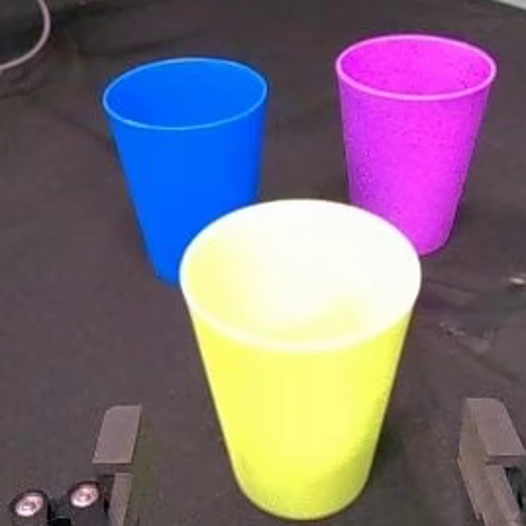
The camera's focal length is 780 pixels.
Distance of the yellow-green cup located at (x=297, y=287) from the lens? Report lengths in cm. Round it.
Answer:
Maybe 24 centimetres.
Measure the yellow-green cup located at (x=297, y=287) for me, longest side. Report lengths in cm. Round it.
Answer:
It measures roughly 9 centimetres.
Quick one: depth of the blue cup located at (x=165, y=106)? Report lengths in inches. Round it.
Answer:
The depth is 13 inches.
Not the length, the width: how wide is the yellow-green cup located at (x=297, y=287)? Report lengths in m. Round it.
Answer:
I'd say 0.05 metres.
